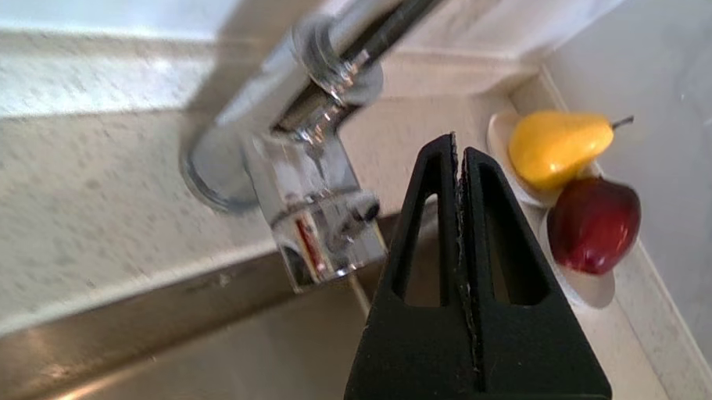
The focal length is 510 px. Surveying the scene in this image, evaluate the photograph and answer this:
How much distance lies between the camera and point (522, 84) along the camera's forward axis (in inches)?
21.89

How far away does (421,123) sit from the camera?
450mm

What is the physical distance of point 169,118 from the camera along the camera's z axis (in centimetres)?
29.4

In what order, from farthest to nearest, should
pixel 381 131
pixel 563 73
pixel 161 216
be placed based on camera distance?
pixel 563 73, pixel 381 131, pixel 161 216

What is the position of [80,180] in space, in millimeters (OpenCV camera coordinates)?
(-128, -9, 249)

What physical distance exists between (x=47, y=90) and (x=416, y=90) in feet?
0.938

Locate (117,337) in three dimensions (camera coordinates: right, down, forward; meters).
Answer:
(-0.141, 0.082, 0.320)

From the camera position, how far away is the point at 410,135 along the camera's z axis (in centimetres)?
43.3

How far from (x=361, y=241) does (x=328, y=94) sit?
6.8 centimetres

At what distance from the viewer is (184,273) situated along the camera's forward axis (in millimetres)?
263

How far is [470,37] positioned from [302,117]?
9.16 inches

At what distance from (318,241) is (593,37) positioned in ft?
1.367

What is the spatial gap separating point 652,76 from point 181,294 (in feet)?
1.490

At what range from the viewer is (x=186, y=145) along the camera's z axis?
0.292 meters

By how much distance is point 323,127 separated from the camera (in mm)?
241

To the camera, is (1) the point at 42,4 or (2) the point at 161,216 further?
(2) the point at 161,216

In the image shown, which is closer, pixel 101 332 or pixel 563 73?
pixel 101 332

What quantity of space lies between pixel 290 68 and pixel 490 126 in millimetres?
312

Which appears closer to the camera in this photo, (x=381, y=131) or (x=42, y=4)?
(x=42, y=4)

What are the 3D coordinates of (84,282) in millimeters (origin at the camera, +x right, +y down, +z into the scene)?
(-116, 35, 231)

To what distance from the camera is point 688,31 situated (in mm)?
434

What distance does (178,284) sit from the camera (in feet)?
0.884

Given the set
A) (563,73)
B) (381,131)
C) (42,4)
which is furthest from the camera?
(563,73)
